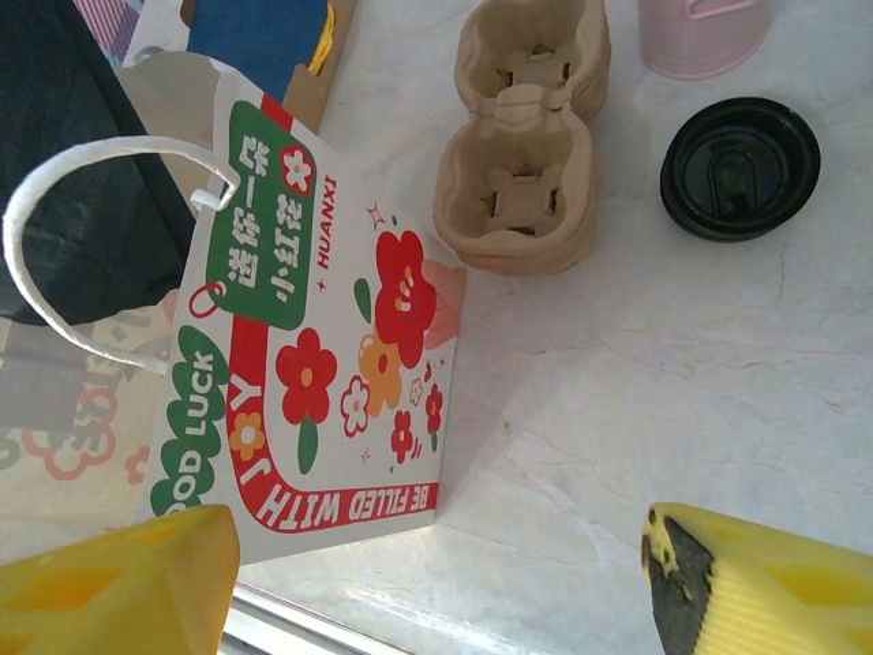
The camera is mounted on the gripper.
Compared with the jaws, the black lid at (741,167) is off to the right.
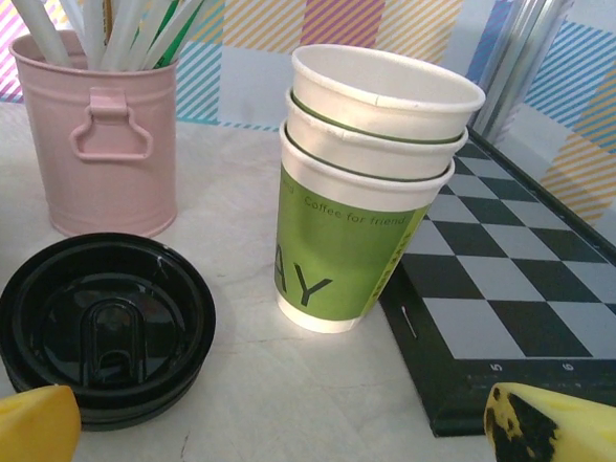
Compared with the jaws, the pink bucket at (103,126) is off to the left.
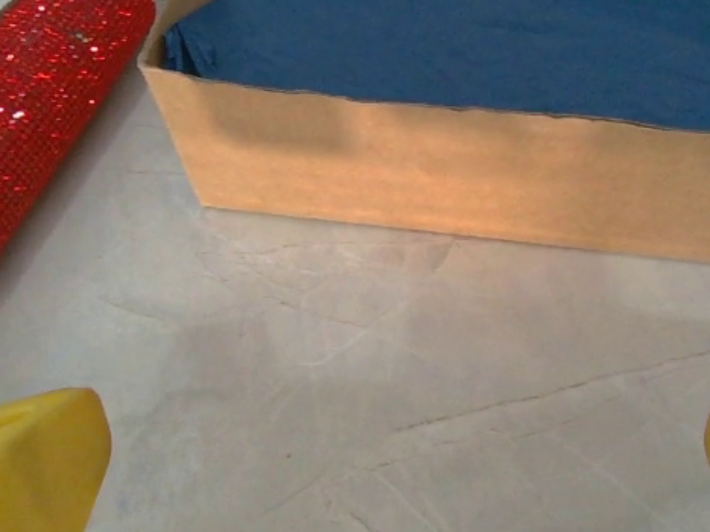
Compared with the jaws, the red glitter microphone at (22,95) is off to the left.
